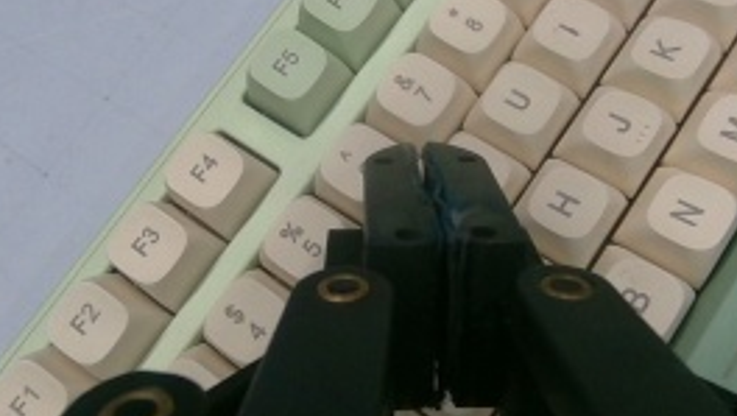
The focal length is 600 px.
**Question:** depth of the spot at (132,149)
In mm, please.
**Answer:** 185 mm

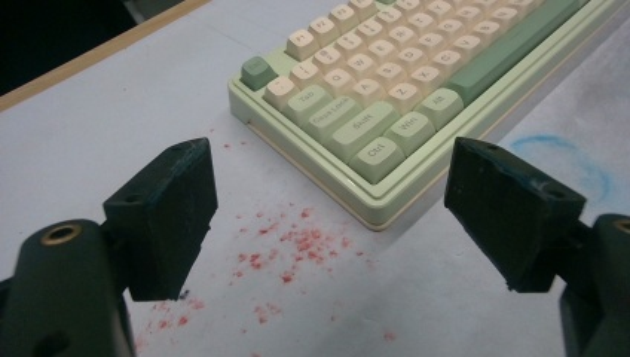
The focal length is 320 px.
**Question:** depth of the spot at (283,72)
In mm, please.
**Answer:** 212 mm

